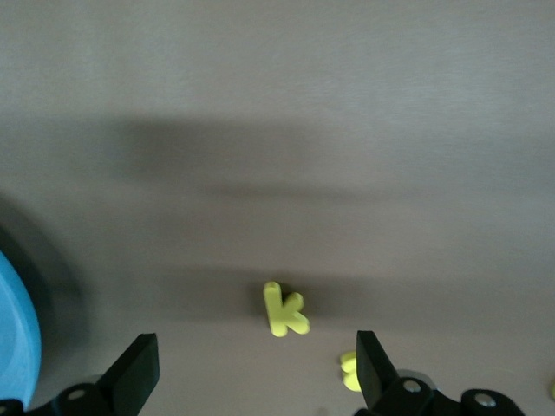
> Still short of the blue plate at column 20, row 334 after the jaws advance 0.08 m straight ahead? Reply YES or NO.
NO.
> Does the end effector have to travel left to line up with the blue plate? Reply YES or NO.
YES.
